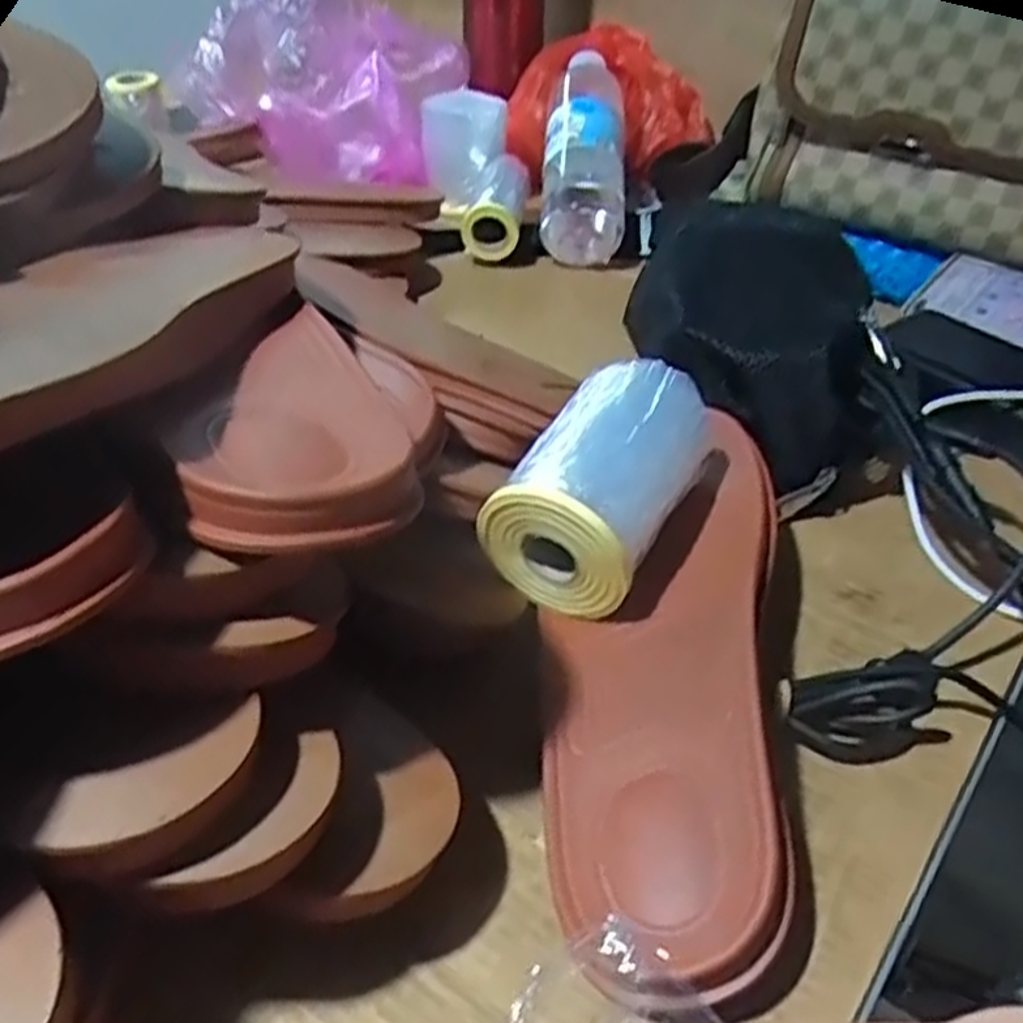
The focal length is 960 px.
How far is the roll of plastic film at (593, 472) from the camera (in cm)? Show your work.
Edges: (692, 380), (520, 592)
Physical size ≈ 12.0 cm
Apparent size = √((692 − 520)² + (592 − 380)²) = 273 px
Distance from the camera = focal length × physical size ÷ apparent size = 960 × 12.0 ÷ 273 = 42.2 cm
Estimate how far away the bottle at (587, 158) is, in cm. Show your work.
Edges: (583, 49), (581, 267)
Physical size ≈ 16.9 cm
Apparent size = √((583 − 581)² + (267 − 49)²) = 218 px
Distance from the camera = focal length × physical size ÷ apparent size = 960 × 16.9 ÷ 218 = 74.4 cm
